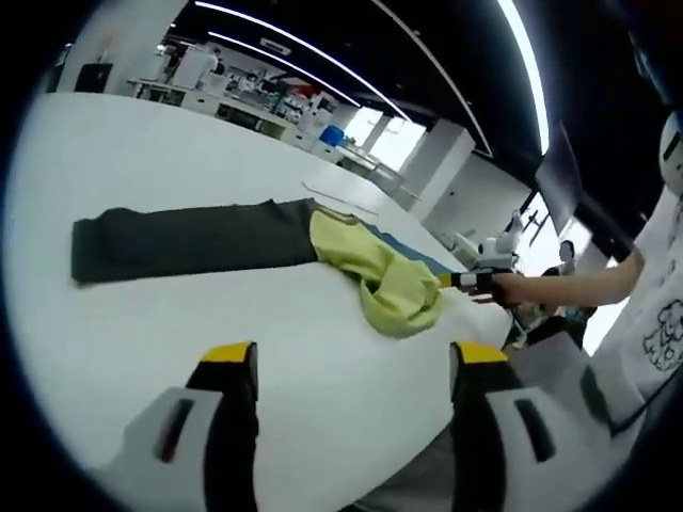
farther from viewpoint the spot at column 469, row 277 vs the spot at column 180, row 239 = The spot at column 469, row 277
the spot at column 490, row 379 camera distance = 2.6 in
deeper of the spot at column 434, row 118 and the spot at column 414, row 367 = The spot at column 434, row 118
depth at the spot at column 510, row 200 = 162.3 in
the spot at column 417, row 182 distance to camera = 176.7 in
